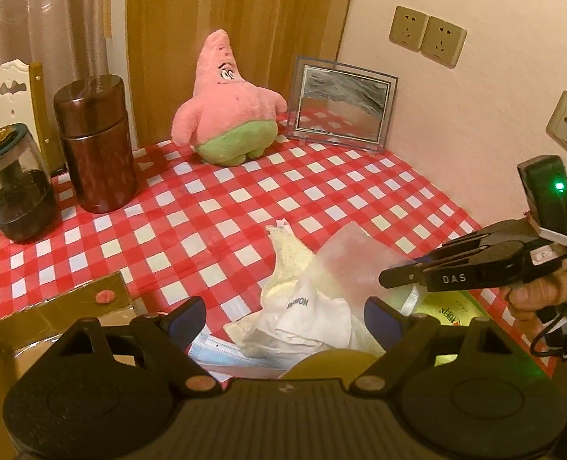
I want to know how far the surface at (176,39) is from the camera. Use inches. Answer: 16in
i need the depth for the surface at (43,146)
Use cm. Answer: 64cm
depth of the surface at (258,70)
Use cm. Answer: 55cm
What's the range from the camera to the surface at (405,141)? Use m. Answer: 0.59m
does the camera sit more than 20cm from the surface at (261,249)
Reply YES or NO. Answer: YES
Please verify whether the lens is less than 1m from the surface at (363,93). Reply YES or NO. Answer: YES
